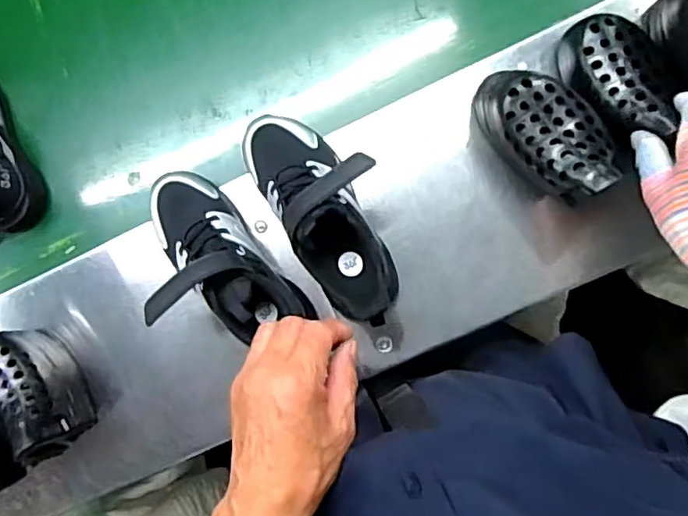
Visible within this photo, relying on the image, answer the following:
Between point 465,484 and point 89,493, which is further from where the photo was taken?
point 89,493

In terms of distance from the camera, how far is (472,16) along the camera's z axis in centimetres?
61.6

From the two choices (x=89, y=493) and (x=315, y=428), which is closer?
(x=315, y=428)

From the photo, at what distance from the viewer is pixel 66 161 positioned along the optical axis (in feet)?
1.980

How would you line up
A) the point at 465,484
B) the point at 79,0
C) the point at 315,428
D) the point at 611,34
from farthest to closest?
1. the point at 79,0
2. the point at 611,34
3. the point at 315,428
4. the point at 465,484

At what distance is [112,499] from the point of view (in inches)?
43.54

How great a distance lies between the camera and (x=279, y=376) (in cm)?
38.2

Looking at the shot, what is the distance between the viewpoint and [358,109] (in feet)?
2.037

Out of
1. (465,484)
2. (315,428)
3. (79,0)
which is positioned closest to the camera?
(465,484)

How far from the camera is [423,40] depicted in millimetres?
613

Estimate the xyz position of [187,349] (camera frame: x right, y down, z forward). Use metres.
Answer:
(-0.168, 0.095, 0.607)

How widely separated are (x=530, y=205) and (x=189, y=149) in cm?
35.6

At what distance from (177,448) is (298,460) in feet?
0.925

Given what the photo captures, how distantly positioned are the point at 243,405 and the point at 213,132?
32.9 centimetres

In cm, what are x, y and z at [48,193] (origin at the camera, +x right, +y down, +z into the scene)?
(-33.8, -7.2, 61.0)

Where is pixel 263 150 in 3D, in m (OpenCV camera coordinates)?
(-0.079, -0.105, 0.541)

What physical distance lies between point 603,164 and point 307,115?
0.283 metres

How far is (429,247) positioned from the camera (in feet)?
1.971

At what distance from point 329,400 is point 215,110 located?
0.353 meters

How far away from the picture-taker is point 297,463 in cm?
37.8

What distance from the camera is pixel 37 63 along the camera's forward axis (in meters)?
0.595

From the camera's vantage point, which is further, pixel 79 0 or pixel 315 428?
pixel 79 0

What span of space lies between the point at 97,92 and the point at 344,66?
11.11 inches
